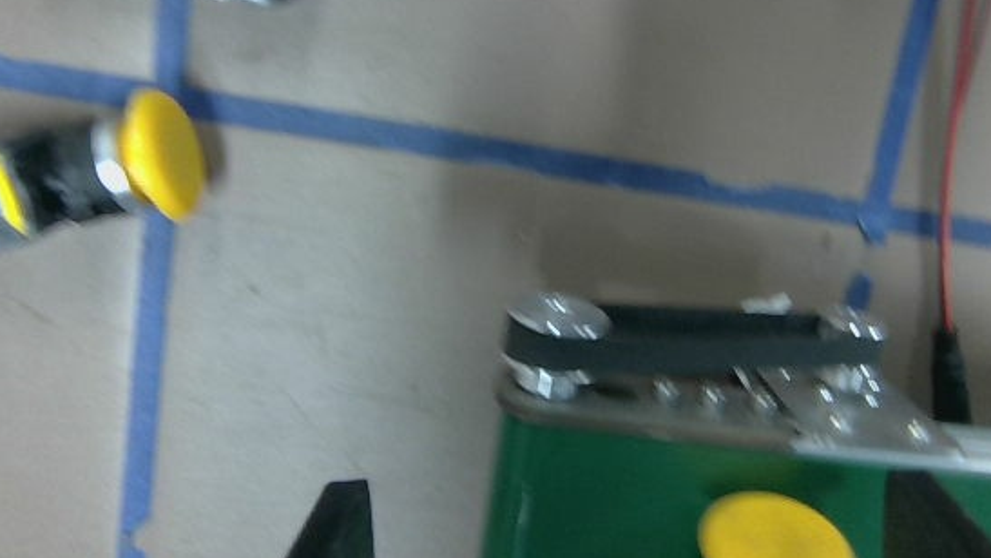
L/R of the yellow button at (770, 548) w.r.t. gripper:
right
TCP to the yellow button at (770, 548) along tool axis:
6.0 centimetres
